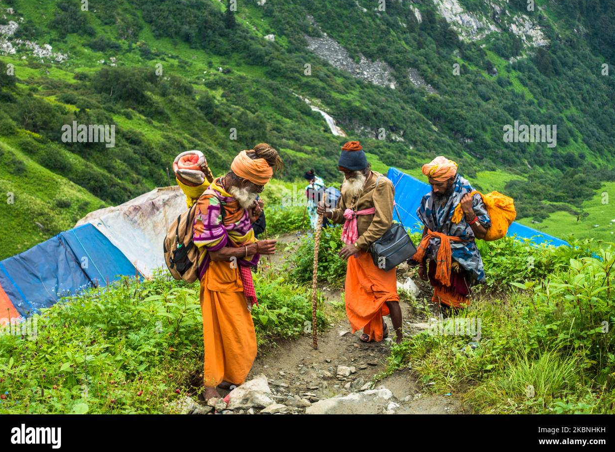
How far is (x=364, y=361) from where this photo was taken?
5.06 meters

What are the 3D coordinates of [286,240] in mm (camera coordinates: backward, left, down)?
(-10471, 388, 261)

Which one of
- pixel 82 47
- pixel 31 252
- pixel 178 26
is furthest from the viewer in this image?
pixel 178 26

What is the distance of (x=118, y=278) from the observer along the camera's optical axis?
1011 cm

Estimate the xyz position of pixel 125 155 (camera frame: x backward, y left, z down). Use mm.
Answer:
(-25628, 8129, -3159)

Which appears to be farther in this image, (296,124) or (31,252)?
(296,124)

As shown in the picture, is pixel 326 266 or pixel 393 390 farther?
pixel 326 266

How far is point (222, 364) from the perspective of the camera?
13.9 ft

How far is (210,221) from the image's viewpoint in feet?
13.0

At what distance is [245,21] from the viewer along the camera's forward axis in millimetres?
79118

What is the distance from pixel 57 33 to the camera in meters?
58.6

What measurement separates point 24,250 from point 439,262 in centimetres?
1371

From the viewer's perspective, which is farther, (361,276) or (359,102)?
(359,102)

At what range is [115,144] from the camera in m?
26.1

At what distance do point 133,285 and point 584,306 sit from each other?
4.18 metres

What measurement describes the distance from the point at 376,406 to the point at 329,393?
727 mm

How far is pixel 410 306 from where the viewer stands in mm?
6470

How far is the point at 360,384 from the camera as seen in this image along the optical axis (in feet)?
15.0

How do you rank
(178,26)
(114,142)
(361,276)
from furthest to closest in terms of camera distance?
(178,26), (114,142), (361,276)

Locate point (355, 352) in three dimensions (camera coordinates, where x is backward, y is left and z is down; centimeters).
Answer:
(-525, -43, 115)

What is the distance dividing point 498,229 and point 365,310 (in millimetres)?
1314

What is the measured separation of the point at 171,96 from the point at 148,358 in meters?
33.2

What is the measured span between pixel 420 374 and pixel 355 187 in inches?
65.7
